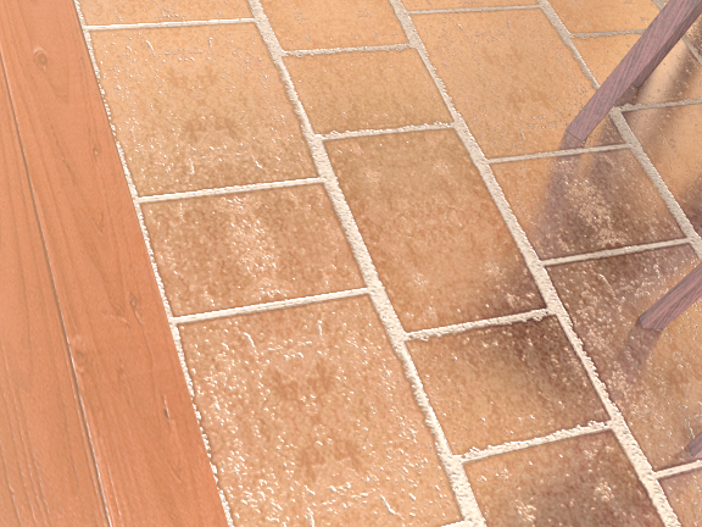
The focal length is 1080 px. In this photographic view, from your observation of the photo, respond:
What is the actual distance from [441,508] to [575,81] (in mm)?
1300

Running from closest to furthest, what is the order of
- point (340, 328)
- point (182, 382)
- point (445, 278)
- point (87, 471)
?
point (87, 471) < point (182, 382) < point (340, 328) < point (445, 278)

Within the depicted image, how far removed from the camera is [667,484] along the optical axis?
2.08 metres

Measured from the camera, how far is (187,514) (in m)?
1.82

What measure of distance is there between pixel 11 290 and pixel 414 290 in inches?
31.2

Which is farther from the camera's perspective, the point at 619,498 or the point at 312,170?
the point at 312,170

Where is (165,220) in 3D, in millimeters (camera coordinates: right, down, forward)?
(-376, -88, 2187)

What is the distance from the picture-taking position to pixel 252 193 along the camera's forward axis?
2.28 meters

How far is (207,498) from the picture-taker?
185cm

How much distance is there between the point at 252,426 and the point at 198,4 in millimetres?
1150

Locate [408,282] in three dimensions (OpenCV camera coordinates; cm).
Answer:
(12, 4, 224)

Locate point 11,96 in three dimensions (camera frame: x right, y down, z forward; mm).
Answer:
(-720, -353, 2292)

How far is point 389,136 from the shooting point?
8.17 feet

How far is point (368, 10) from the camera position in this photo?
2751 millimetres

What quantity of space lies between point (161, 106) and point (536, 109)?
3.03 ft

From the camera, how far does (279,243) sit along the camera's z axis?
222 centimetres

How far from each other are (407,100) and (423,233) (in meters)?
0.41

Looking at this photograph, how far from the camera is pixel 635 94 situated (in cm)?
280

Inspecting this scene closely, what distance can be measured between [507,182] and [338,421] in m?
0.79

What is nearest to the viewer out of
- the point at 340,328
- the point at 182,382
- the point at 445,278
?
the point at 182,382

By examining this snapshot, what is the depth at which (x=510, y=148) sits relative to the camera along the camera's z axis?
2.56 m

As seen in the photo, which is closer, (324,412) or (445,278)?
(324,412)
